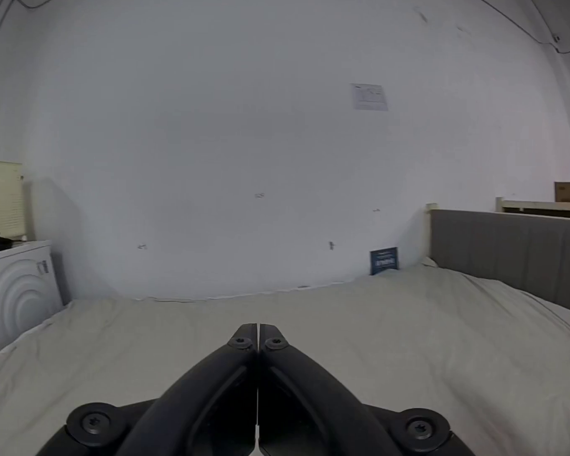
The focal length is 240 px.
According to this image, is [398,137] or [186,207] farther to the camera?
[398,137]

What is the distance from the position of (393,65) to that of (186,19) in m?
1.294

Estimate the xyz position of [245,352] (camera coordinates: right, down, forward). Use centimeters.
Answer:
(-1.4, 4.9, 8.4)

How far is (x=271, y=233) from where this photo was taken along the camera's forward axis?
3.816 feet

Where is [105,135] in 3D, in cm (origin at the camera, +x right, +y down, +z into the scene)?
(-96.9, -50.9, 98.5)

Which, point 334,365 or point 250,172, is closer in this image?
point 334,365

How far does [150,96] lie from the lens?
39.32 inches

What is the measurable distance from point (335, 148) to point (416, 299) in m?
0.804

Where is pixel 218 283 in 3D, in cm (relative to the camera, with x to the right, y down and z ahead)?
(-33.3, 28.3, 114.9)

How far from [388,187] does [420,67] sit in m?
0.909

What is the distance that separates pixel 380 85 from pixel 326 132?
0.486 meters

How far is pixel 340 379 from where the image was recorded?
1.570ft

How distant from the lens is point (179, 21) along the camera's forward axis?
0.955m

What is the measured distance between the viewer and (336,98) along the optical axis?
1142 mm

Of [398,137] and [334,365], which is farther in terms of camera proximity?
[398,137]

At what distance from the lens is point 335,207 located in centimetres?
119.6

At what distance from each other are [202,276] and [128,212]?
1.711ft

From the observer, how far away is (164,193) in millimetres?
1072

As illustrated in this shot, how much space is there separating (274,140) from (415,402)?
1.143 meters

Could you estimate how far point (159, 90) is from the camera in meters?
1.001

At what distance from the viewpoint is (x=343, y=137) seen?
45.99 inches
